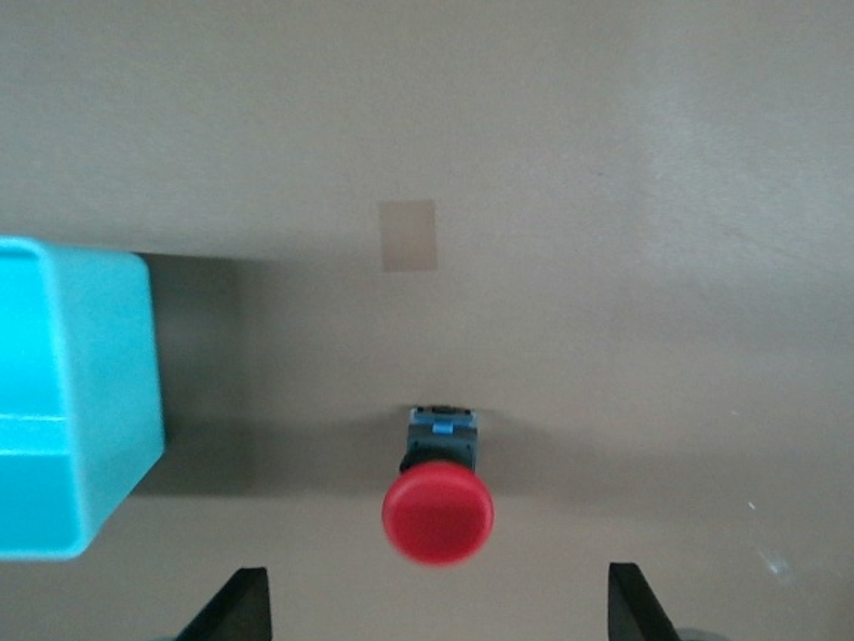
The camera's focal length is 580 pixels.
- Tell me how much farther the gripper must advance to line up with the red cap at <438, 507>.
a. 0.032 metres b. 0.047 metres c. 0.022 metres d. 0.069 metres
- a
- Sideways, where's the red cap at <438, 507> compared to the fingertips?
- left by 0.003 metres
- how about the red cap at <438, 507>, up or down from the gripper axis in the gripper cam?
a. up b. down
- a
